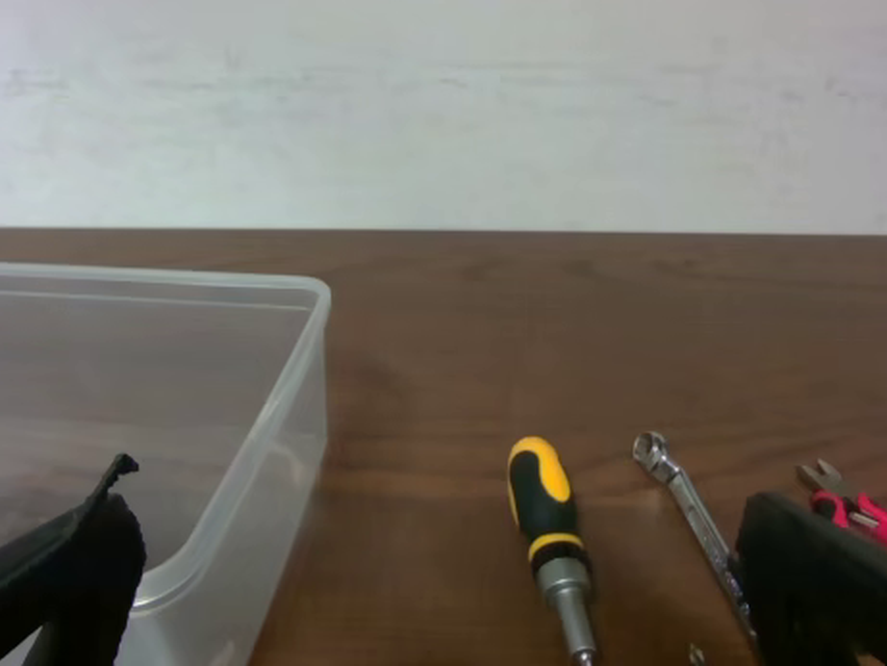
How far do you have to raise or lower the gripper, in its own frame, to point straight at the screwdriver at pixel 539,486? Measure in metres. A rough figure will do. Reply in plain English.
In the tool frame, the vertical correction needed to align with the screwdriver at pixel 539,486 is 0.12 metres down.
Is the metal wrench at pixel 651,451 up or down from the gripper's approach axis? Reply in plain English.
In the gripper's own frame, the vertical direction toward the metal wrench at pixel 651,451 is down.
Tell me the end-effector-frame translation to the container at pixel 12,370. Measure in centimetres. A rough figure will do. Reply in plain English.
Using the gripper's own axes, the move from the fingertips to the container at pixel 12,370 is 23 centimetres to the left, 9 centimetres down and 22 centimetres forward.
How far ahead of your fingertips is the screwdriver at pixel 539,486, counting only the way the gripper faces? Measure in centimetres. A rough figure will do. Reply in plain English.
Counting only the direction the gripper points, the screwdriver at pixel 539,486 is ahead of the jaw tips by 16 centimetres.
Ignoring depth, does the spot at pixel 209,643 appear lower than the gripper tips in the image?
Yep.
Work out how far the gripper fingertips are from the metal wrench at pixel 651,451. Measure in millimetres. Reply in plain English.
The Euclidean distance from the gripper fingertips to the metal wrench at pixel 651,451 is 275 millimetres.
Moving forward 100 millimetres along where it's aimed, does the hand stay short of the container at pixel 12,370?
yep
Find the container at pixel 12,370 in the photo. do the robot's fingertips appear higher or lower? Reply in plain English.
In the photo, the robot's fingertips appear lower than the container at pixel 12,370.
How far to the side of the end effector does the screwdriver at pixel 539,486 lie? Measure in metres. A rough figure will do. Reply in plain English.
Compared with the fingertips, the screwdriver at pixel 539,486 sits off to the side by 0.05 metres to the right.
